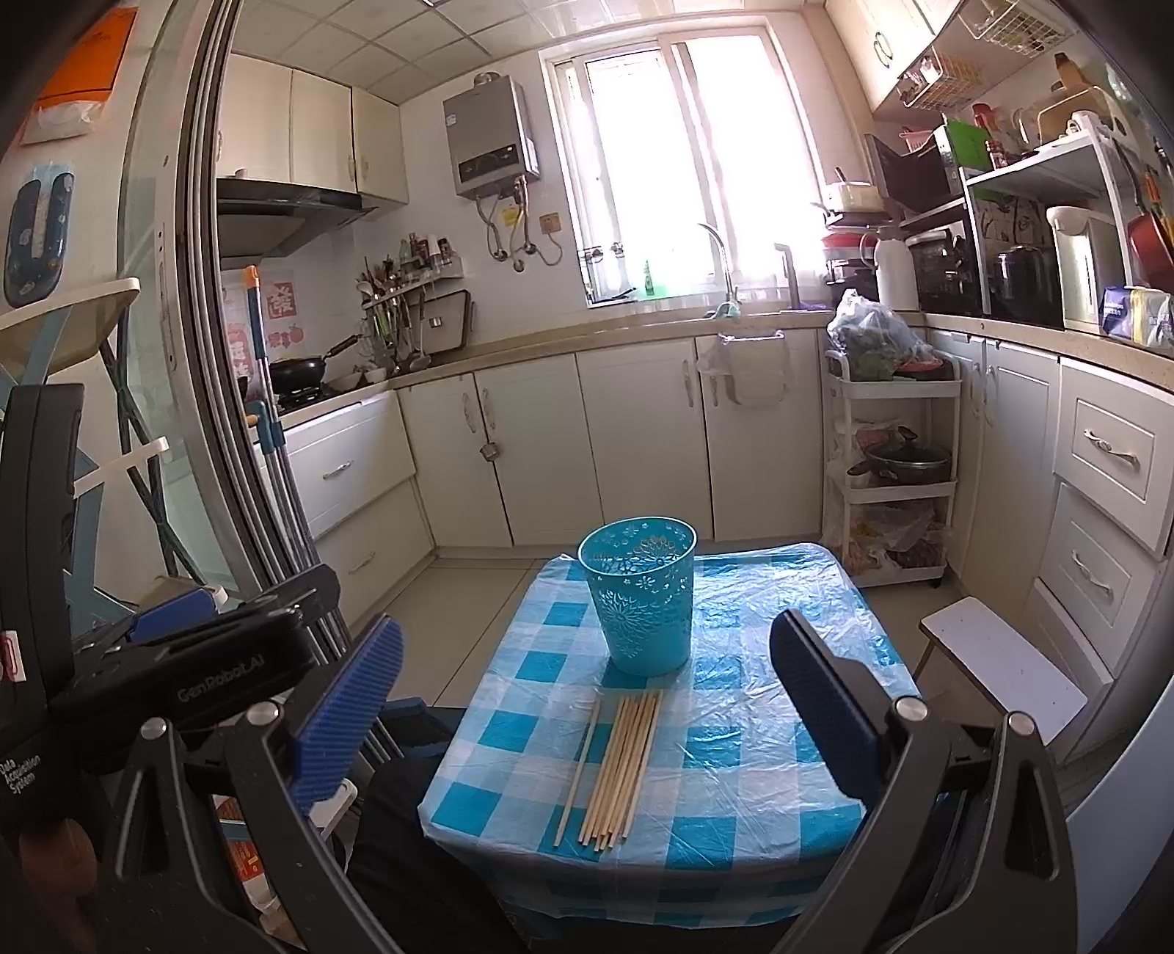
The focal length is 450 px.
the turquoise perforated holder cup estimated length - 19.2 cm
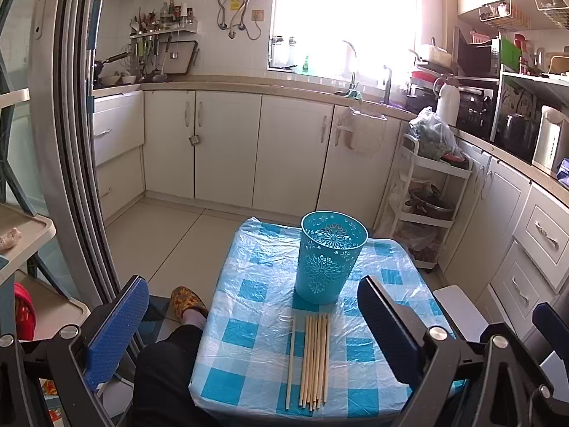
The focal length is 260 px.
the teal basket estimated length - 19.2 cm
